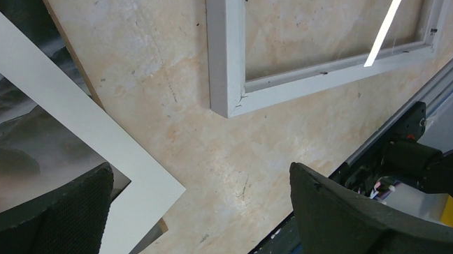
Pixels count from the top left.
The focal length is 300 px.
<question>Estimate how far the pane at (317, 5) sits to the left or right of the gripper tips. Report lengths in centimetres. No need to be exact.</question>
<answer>right by 11 cm</answer>
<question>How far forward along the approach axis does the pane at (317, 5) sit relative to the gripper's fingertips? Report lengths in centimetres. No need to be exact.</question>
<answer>20 cm</answer>
